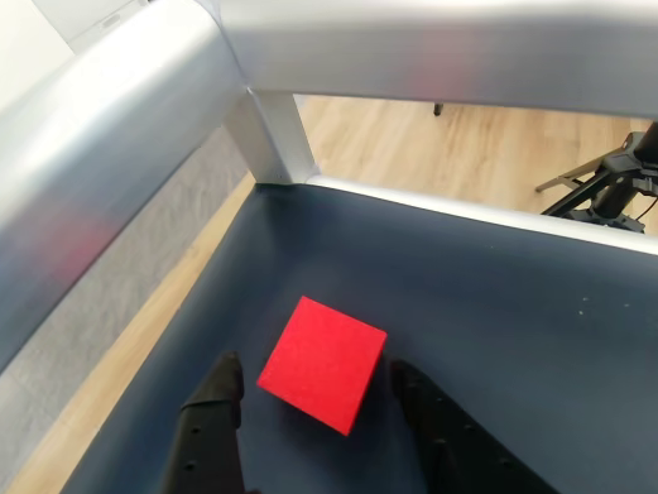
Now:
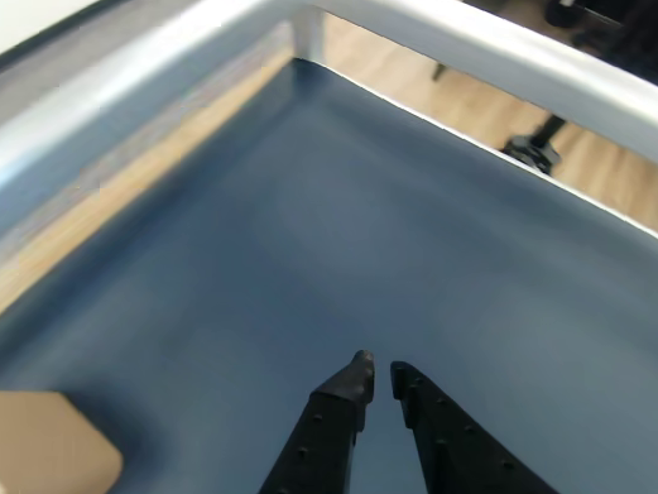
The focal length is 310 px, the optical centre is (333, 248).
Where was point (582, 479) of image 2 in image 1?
out of view
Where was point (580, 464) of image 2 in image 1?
out of view
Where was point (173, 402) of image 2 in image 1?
out of view
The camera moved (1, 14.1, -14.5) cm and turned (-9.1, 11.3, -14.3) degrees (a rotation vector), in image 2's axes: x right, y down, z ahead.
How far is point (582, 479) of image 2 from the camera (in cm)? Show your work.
In image 1: out of view, so can't triangulate
Depth ≈ 18.4 cm
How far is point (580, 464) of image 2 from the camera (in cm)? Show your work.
In image 1: out of view, so can't triangulate
Depth ≈ 18.6 cm
